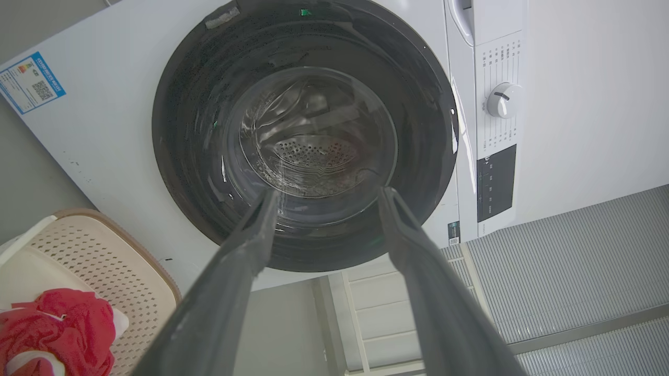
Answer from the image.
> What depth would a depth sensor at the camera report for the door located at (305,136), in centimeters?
49.5 cm
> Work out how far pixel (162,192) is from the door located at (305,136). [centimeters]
29.8 cm
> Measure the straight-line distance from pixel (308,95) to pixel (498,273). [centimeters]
201.6 cm
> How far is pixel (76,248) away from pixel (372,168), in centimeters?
54.6 cm
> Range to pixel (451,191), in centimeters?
50.7 cm
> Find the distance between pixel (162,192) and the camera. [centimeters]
49.2 cm
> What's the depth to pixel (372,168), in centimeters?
50.3 cm
